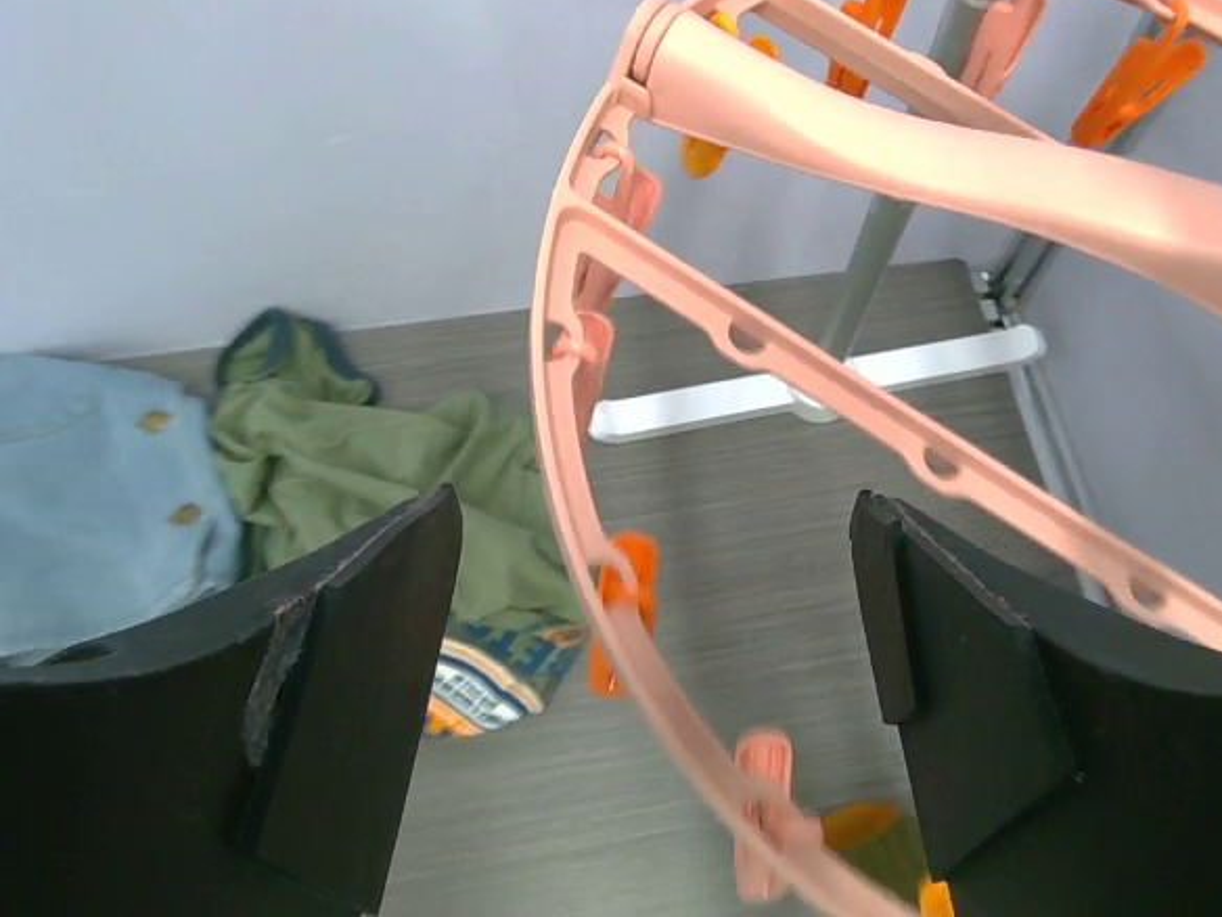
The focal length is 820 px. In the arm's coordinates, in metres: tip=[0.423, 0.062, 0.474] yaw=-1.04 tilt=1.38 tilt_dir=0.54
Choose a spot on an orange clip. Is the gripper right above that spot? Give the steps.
Orange clip: pixel (1156, 68)
Where the gripper would land: (684, 766)
Error right in the image ~ 0.185 m
Error up in the image ~ 0.209 m
Image right, in the arm's axes = (cos(yaw), sin(yaw)) = (cos(-1.04), sin(-1.04)) = (0.506, -0.862)
Image up, in the arm's axes = (-sin(yaw), cos(yaw)) = (0.862, 0.506)
Move = error right * image right + error up * image up = 0.185 * (0.506, -0.862) + 0.209 * (0.862, 0.506) = (0.274, -0.054) m
Target = tip + move = (0.423, 0.062) + (0.274, -0.054) = (0.697, 0.008) m
Length of the move = sqrt(0.274**2 + (-0.054)**2) = 0.279 m
Lined up (within 0.02 m)? 0.279 >= 0.02, so no
